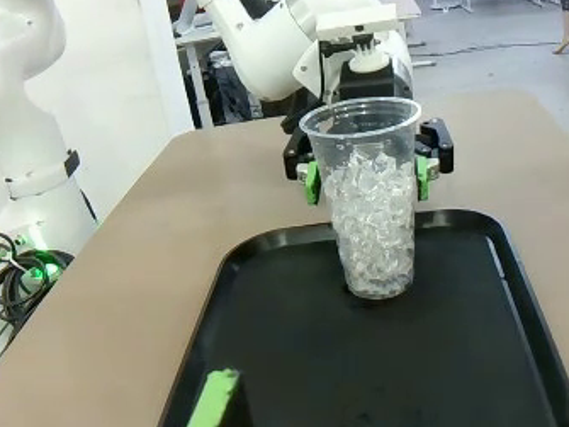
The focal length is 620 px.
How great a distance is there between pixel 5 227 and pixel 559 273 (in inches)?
29.97

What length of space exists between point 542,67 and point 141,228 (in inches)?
166.97

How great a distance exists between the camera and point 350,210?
44.2cm

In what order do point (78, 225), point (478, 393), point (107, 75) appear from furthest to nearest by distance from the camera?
point (107, 75), point (78, 225), point (478, 393)

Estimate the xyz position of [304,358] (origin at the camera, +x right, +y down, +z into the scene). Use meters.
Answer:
(0.013, 0.102, 0.430)

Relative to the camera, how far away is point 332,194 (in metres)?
0.448

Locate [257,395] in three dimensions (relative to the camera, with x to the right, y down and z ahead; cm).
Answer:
(-2.0, 12.1, 40.3)

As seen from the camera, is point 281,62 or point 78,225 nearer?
point 281,62

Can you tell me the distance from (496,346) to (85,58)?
1.804m

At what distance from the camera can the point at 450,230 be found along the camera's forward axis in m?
0.541

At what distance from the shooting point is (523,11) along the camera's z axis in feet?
18.581

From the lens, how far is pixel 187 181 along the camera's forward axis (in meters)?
0.818

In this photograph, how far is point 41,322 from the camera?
55.8 cm

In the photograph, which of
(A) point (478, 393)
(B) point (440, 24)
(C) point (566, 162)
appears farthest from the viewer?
(B) point (440, 24)

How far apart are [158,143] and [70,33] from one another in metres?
0.469

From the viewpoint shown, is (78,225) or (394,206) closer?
(394,206)

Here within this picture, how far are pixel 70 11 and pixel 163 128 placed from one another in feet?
1.621

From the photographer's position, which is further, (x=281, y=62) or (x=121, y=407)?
(x=281, y=62)

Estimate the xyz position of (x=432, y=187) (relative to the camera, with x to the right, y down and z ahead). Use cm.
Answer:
(15.5, -2.6, 63.8)

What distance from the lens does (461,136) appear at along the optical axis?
0.753m

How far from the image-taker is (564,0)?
4.602 meters

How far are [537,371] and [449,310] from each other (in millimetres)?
92

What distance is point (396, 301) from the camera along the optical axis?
1.522 ft
